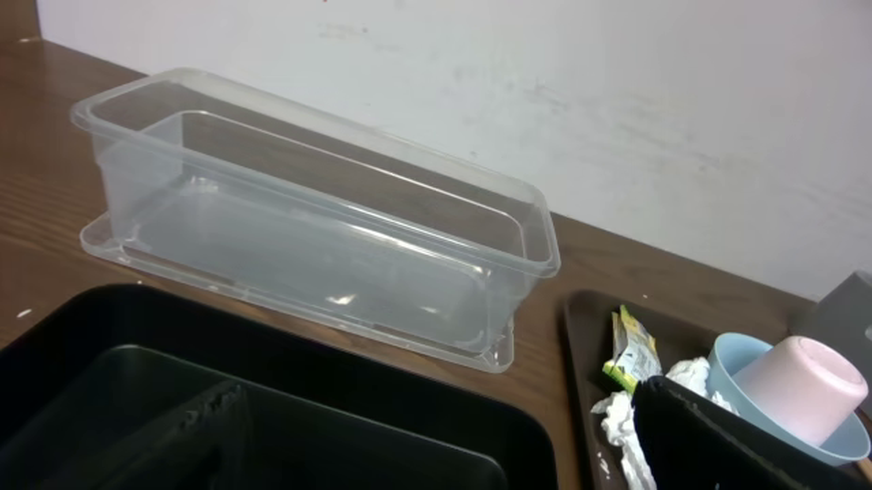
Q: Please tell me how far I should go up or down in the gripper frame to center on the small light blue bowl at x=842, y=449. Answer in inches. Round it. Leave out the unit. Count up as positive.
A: -8
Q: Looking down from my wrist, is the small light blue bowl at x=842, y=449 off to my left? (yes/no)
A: No.
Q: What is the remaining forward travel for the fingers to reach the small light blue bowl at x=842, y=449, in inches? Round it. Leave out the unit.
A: 6
